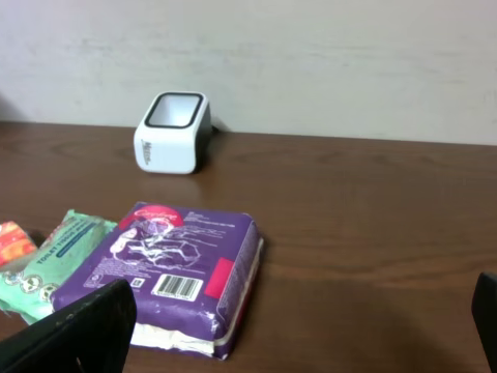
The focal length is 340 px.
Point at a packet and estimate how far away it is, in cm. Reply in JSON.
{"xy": [17, 289], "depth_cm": 25.3}
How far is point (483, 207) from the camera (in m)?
0.416
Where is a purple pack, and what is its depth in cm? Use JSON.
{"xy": [182, 252], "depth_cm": 26.2}
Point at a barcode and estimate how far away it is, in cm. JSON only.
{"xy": [175, 286], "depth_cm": 23.4}
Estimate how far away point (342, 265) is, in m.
0.331
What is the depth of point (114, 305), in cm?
8.2
